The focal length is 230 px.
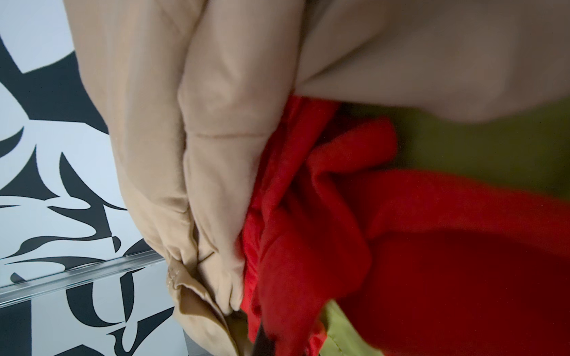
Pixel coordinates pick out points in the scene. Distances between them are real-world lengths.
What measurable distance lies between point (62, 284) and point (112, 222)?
268 millimetres

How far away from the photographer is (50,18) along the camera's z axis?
19.1 cm

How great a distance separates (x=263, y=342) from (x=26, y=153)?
0.38 m

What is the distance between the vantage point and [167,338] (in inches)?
23.55

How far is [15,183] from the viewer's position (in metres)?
0.30

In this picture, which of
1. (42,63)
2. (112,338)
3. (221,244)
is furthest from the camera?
(112,338)

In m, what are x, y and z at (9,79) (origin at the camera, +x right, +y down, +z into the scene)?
(-0.258, -0.087, 0.211)

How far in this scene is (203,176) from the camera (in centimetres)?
8.5

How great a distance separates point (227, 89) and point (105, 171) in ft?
1.26

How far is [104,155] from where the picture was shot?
0.32 m

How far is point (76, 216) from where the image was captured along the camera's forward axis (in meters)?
0.40

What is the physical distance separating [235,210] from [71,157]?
1.122ft

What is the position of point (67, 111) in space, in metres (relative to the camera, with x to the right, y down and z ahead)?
(-0.245, -0.070, 0.255)

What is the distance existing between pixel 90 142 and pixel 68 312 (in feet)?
1.65

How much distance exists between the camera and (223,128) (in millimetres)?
71

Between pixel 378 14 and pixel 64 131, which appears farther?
pixel 64 131

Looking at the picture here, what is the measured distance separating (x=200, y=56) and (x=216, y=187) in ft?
0.14

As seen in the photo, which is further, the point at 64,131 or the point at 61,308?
the point at 61,308

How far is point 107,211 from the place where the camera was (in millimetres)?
423

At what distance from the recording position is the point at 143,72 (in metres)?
0.08

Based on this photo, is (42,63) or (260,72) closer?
(260,72)

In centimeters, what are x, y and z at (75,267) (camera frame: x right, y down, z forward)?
(-52.2, 21.0, 54.8)

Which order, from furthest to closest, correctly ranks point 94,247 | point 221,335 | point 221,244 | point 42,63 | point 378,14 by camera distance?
point 94,247 > point 42,63 > point 221,335 > point 221,244 > point 378,14
